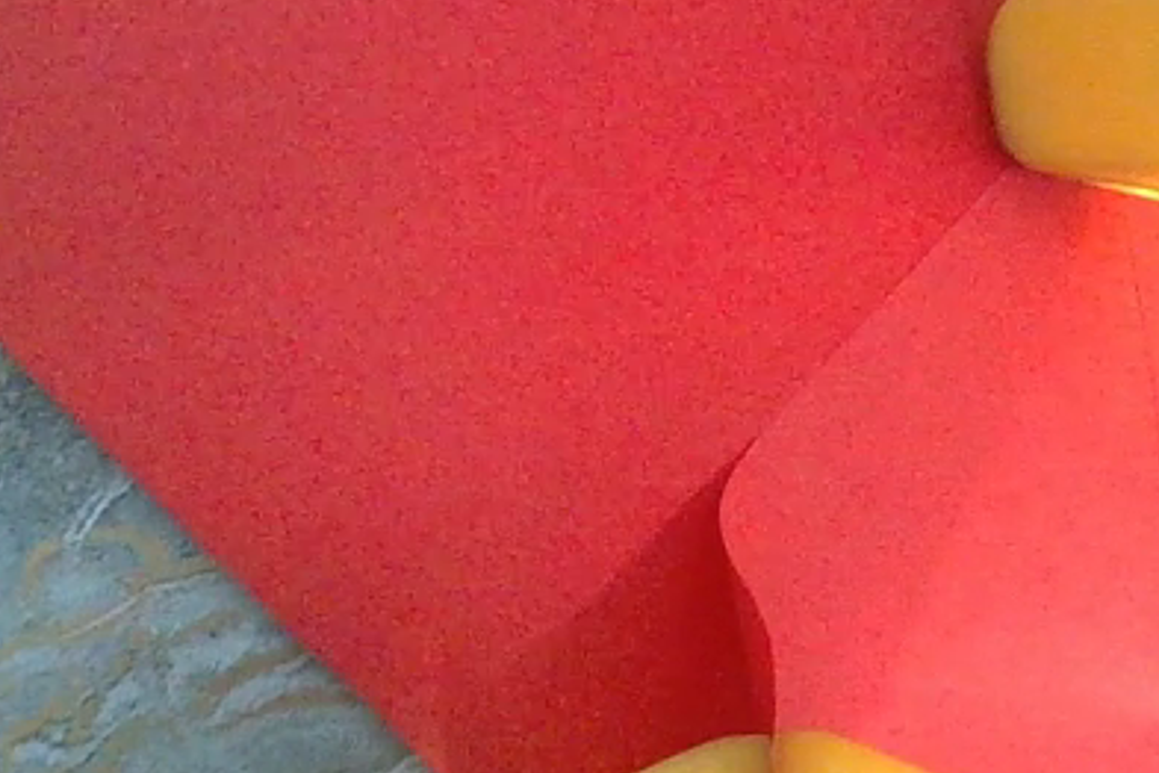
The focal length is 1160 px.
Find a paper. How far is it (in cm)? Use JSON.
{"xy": [440, 190], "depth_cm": 9.8}
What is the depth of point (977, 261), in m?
0.113
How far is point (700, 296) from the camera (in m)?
0.103
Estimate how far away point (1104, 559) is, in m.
0.109
